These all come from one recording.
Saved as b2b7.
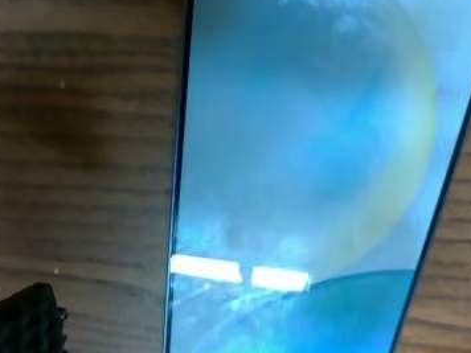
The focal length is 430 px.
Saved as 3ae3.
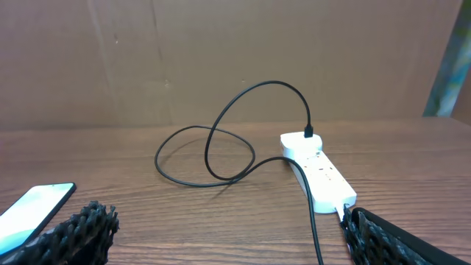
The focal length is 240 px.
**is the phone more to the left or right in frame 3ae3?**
Left

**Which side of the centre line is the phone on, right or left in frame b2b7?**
Right

